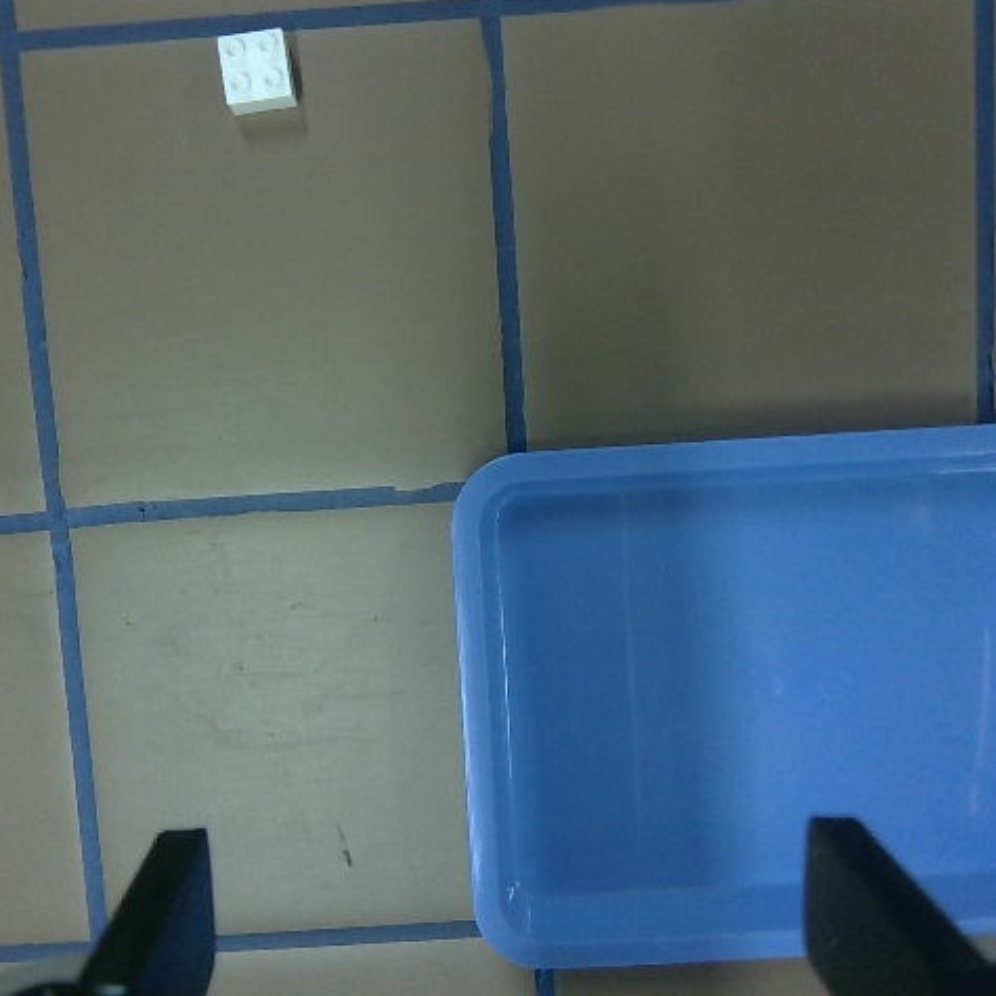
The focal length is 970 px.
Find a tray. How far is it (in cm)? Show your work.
Location: (728, 640)
Edge pixels: (768, 438), (798, 953)
Span in the image = √((798 - 768)² + (953 - 438)²) = 516 px
Actual span ≈ 26.2 cm
Depth = focal length × actual span / span in the image = 970 × 26.2 / 516 = 49.3 cm
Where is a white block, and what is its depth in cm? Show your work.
Location: (254, 61)
Edge pixels: (250, 32), (263, 110)
Span in the image = √((263 - 250)² + (110 - 32)²) = 79 px
Actual span ≈ 3.6 cm
Depth = focal length × actual span / span in the image = 970 × 3.6 / 79 = 44.2 cm
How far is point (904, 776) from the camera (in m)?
0.51
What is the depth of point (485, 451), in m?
0.50
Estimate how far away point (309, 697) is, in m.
0.51
